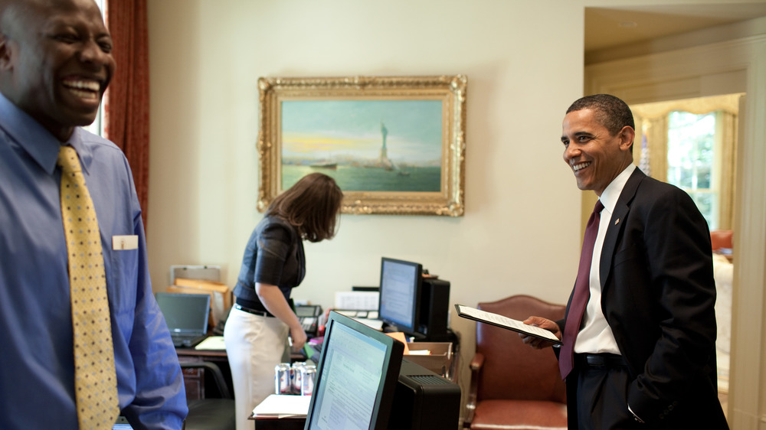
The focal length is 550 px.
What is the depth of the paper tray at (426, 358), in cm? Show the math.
Edge pixels: (404, 358), (452, 358)
Physical size across the line of sight ~ 19.8 cm
Size in pixels = 452 - 404 = 48 px
Distance = focal length * physical size / size in pixels = 550 * 19.8 / 48 = 226.9 cm
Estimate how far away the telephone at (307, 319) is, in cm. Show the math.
Edge pixels: (309, 304), (309, 337)
Physical size across the line of sight ~ 21.4 cm
Size in pixels = 337 - 304 = 33 px
Distance = focal length * physical size / size in pixels = 550 * 21.4 / 33 = 356.7 cm
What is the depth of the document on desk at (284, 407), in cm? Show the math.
Edge pixels: (254, 408), (308, 408)
Physical size across the line of sight ~ 19.9 cm
Size in pixels = 308 - 254 = 54 px
Distance = focal length * physical size / size in pixels = 550 * 19.9 / 54 = 202.7 cm
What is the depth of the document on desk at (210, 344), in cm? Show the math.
Edge pixels: (194, 346), (225, 346)
Physical size across the line of sight ~ 18.7 cm
Size in pixels = 225 - 194 = 31 px
Distance = focal length * physical size / size in pixels = 550 * 18.7 / 31 = 331.8 cm
